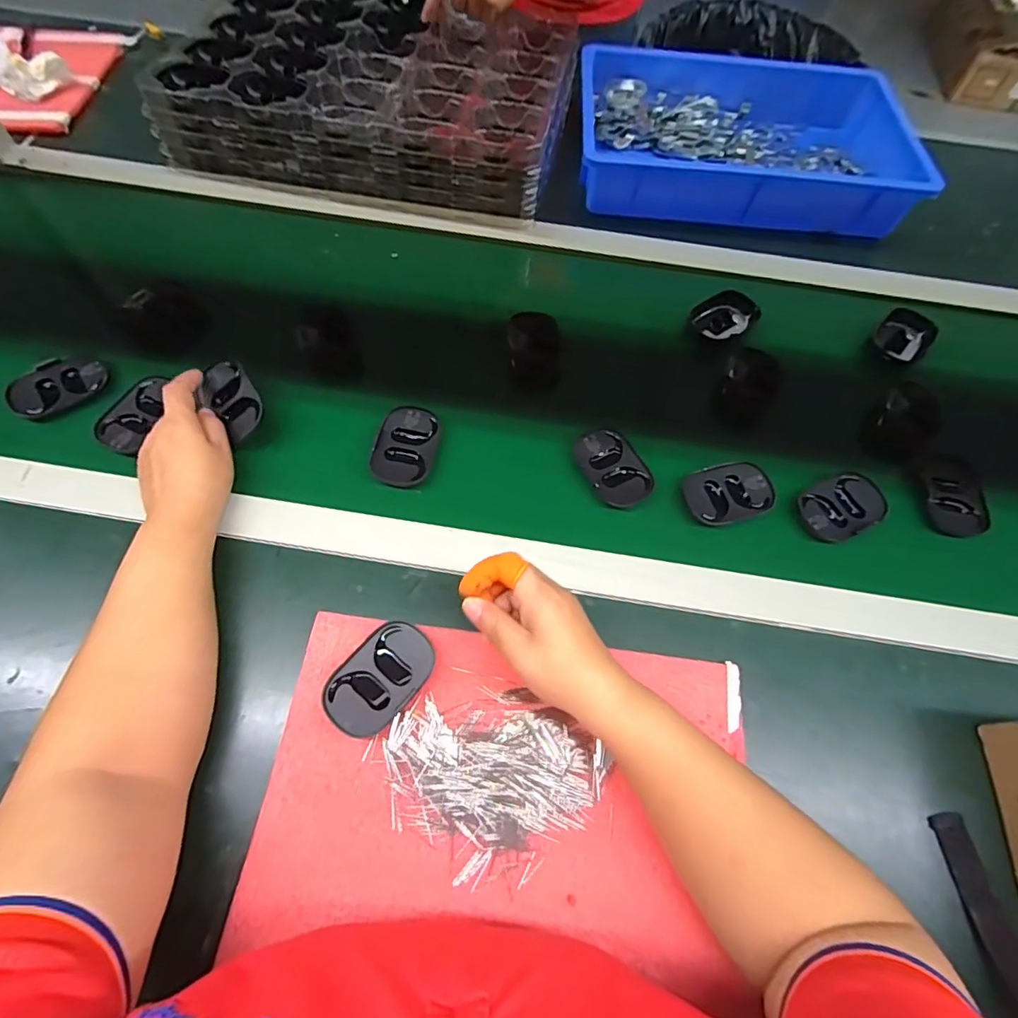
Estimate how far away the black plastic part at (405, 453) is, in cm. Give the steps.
Edge pixels: (405, 406), (405, 489)
True size ~ 8.1 cm
Size in the image = 489 - 406 = 83 px
Focal length ~ 520 px
Depth = focal length * true size / size in the image = 520 * 8.1 / 83 = 50.7 cm
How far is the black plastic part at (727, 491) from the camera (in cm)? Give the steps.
Edge pixels: (681, 494), (775, 494)
True size ~ 9.1 cm
Size in the image = 775 - 681 = 94 px
Depth = focal length * true size / size in the image = 520 * 9.1 / 94 = 50.3 cm
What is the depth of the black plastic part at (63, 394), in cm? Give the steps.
Edge pixels: (11, 409), (103, 363)
True size ~ 10.3 cm
Size in the image = sqrt((103 - 11)**2 + (409 - 363)**2) = 103 px
Depth = focal length * true size / size in the image = 520 * 10.3 / 103 = 52.0 cm
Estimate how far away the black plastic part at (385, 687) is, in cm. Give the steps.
Edge pixels: (424, 634), (335, 726)
True size ~ 9.9 cm
Size in the image = sqrt((424 - 335)**2 + (726 - 634)**2) = 128 px
Depth = focal length * true size / size in the image = 520 * 9.9 / 128 = 40.2 cm
